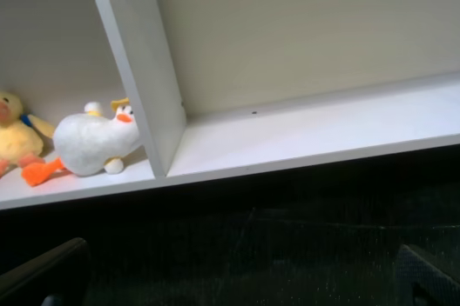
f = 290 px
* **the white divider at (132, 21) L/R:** left
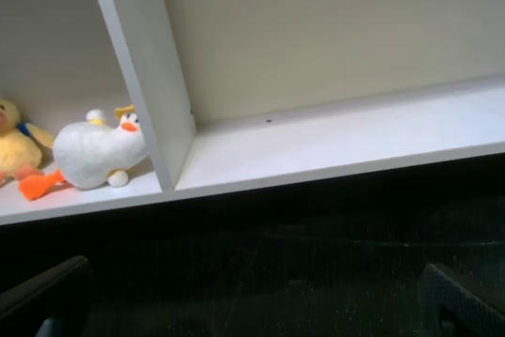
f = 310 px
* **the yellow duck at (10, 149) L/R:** left
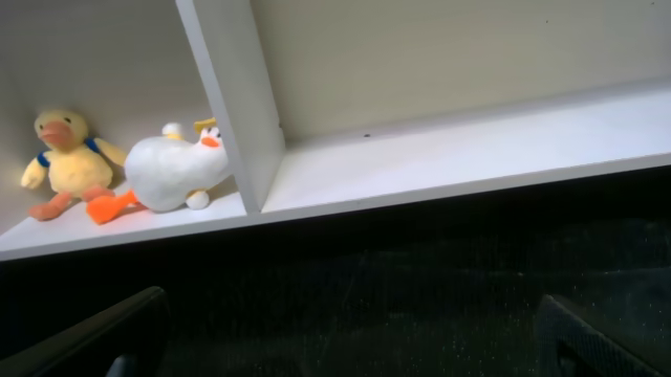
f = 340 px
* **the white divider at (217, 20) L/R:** left
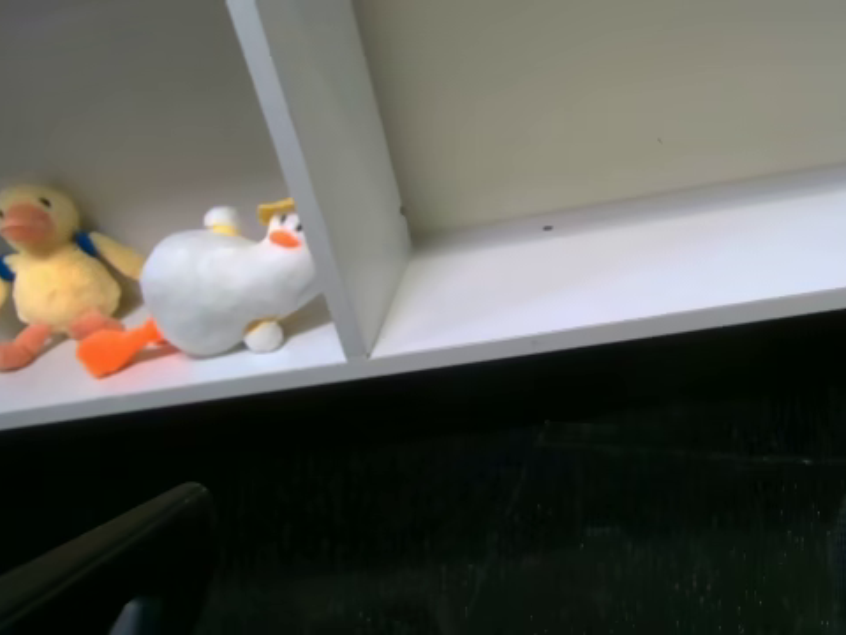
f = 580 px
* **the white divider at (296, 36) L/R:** left
